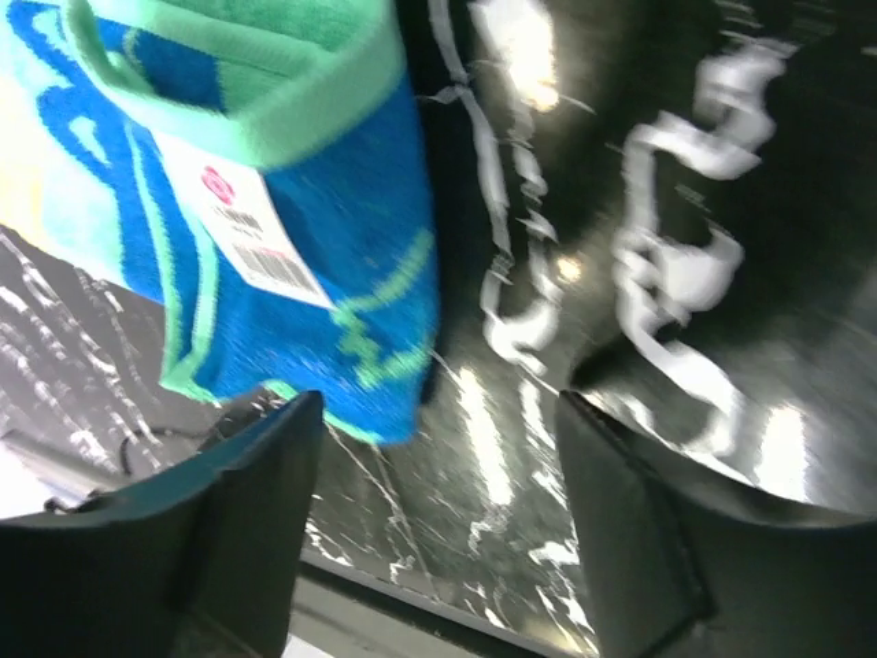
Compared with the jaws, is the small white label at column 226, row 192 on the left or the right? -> Left.
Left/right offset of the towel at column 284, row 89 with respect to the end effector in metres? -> 0.025 meters left.
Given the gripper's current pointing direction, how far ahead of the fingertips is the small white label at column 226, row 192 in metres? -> 0.012 meters.
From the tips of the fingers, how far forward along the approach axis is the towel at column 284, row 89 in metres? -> 0.008 meters.
